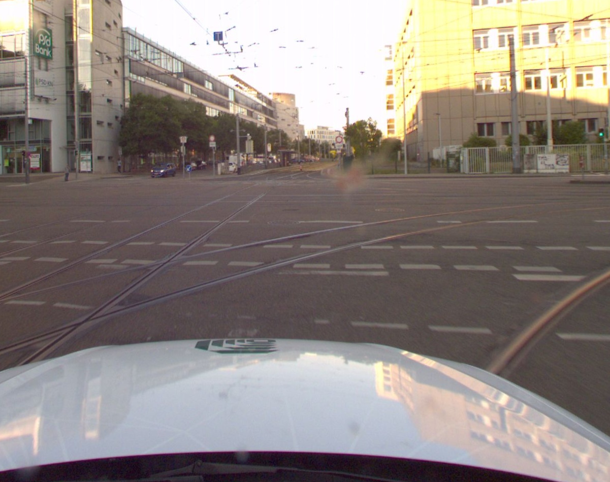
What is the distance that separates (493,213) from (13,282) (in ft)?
39.8

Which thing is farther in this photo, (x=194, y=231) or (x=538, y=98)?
(x=538, y=98)

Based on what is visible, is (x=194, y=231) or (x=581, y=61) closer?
(x=194, y=231)

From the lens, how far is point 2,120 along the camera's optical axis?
53.2m

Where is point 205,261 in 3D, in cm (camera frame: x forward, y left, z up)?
(767, 159, -31)

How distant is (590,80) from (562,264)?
5893cm

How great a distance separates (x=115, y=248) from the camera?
8.88m

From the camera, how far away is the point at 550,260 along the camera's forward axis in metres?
7.94

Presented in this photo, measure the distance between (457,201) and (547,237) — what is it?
8346mm

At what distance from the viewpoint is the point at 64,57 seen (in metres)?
55.4

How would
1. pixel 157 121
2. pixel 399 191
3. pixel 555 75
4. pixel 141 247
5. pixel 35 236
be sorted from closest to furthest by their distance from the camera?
pixel 141 247, pixel 35 236, pixel 399 191, pixel 555 75, pixel 157 121

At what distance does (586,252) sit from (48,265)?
8.31 meters

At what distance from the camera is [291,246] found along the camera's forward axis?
921 centimetres

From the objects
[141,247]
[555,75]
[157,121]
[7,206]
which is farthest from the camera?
[157,121]

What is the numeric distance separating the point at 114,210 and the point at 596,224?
13591 millimetres

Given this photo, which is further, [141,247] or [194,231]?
[194,231]

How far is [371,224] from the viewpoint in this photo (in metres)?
12.0

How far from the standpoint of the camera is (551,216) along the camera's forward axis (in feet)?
44.0

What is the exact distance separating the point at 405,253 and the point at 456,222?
14.1 ft

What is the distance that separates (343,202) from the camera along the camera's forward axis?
722 inches

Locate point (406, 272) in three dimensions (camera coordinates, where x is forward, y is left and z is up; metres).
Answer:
(7.06, -1.28, -0.37)

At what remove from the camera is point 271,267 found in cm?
731

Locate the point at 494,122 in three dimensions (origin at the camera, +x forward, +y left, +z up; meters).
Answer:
(53.98, -19.34, 12.48)
